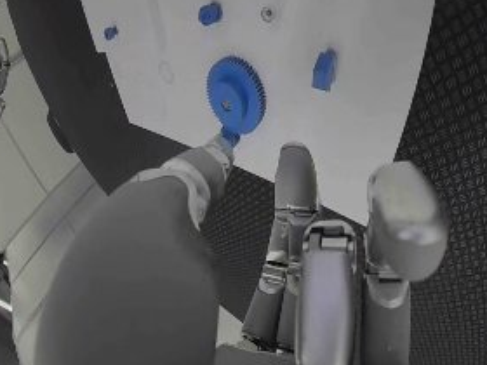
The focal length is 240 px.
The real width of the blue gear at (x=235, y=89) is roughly 4.8 centimetres.
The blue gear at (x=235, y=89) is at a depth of 18.5 centimetres.
